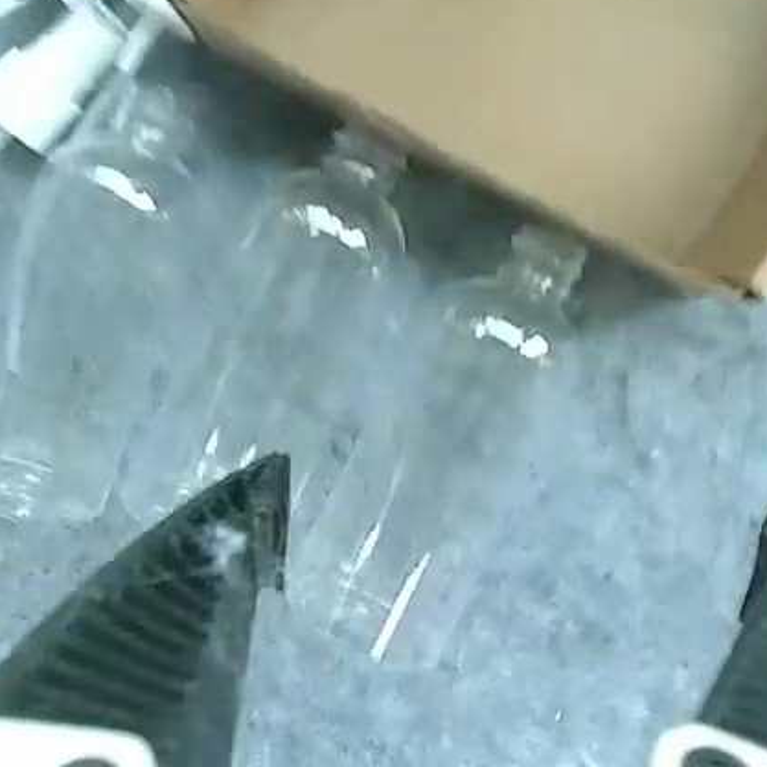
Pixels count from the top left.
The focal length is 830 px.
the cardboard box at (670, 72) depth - 21.8 centimetres
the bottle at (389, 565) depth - 22.5 centimetres
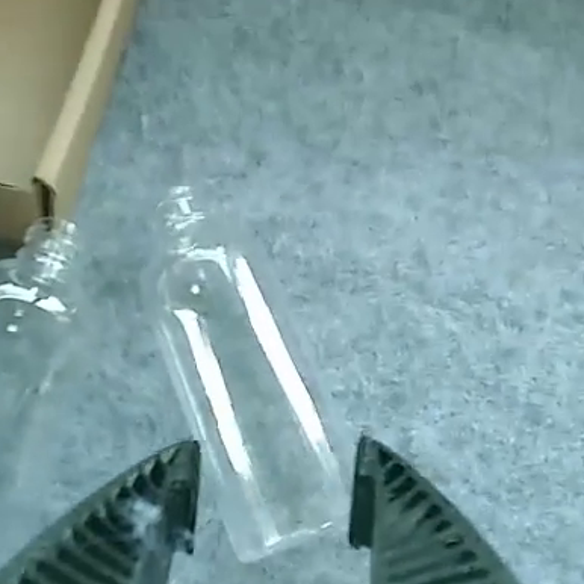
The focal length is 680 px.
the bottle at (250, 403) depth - 21.7 centimetres
